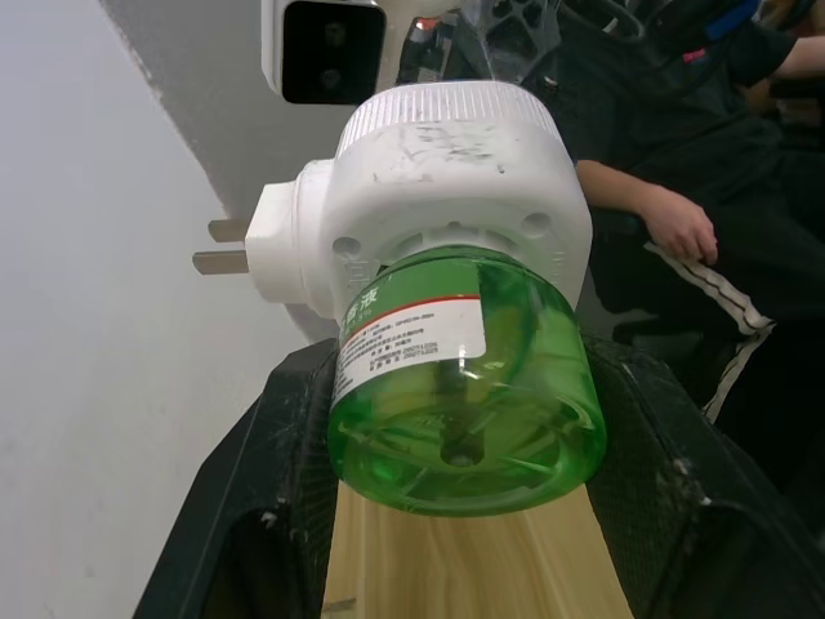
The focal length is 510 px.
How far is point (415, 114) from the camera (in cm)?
9.5
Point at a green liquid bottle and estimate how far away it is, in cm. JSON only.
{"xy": [468, 413], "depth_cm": 6.7}
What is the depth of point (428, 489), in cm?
7.9
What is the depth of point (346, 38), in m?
0.187
